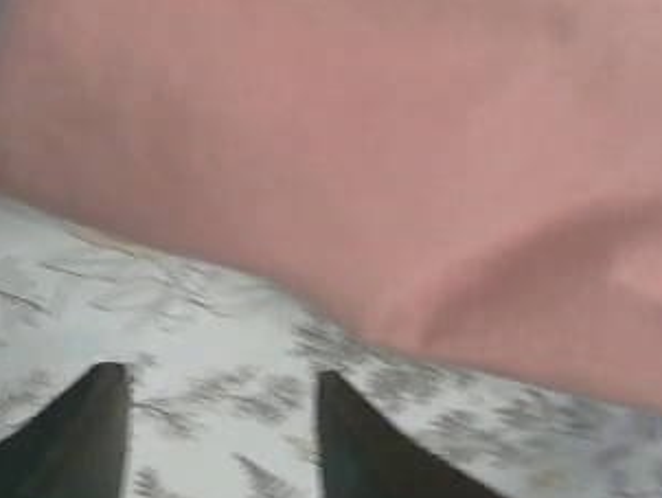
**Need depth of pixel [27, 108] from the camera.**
Maybe 15.0 cm.

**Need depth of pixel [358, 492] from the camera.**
Maybe 9.6 cm.

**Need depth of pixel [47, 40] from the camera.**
Maybe 14.6 cm.

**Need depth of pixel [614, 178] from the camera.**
Maybe 24.6 cm.

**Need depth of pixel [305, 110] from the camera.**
Maybe 17.5 cm.

